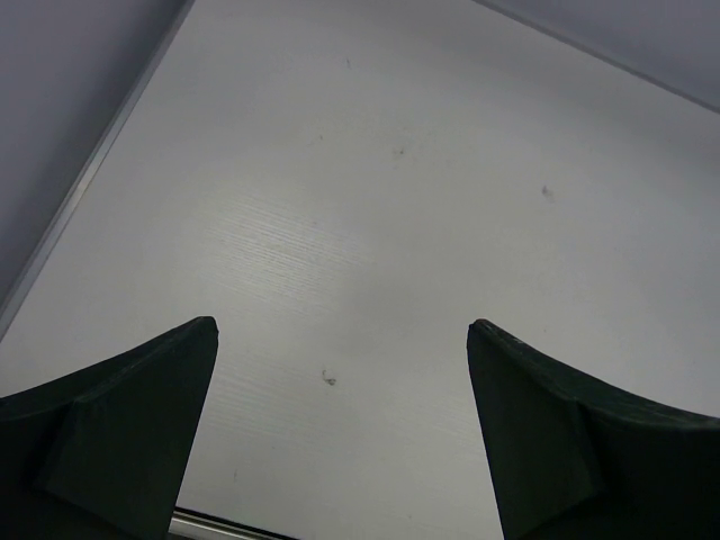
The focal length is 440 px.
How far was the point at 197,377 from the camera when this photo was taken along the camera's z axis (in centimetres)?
13.1

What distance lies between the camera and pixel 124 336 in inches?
15.66

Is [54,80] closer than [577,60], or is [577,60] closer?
[54,80]

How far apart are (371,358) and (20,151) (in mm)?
370

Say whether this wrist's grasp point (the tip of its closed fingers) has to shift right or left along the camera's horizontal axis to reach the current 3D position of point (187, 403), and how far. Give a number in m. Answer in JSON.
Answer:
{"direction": "left", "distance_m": 0.042}

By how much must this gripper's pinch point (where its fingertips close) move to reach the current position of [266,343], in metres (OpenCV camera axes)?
(-0.080, 0.047, 0.272)

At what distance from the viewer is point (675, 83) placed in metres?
0.666

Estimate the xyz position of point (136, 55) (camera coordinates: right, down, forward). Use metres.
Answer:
(-0.245, -0.248, 0.487)

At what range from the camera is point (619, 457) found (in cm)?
6.3

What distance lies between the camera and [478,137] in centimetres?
54.2

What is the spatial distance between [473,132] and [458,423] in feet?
1.131

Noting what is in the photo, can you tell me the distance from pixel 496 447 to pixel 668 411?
5.1cm

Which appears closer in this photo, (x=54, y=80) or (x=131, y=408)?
(x=131, y=408)

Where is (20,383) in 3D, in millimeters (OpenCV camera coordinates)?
(-286, 91, 371)

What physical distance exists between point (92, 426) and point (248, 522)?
353 millimetres

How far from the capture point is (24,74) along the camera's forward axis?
36.0 centimetres

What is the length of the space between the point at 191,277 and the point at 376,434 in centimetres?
23.3

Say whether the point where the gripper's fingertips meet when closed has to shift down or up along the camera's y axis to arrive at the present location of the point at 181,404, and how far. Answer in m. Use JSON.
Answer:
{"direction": "down", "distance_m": 0.018}

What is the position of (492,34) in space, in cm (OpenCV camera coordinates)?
(18.7, -33.2, 59.7)

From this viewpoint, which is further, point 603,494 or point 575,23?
point 575,23

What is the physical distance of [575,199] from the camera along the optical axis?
21.51 inches

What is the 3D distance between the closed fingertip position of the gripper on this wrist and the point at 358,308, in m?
0.301

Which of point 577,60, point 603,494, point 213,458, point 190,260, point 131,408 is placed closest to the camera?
point 603,494

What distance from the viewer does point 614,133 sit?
592 millimetres

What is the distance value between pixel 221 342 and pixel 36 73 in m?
0.280

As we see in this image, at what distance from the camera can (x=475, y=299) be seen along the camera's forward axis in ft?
1.574

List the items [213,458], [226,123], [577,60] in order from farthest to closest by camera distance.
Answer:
[577,60] → [226,123] → [213,458]
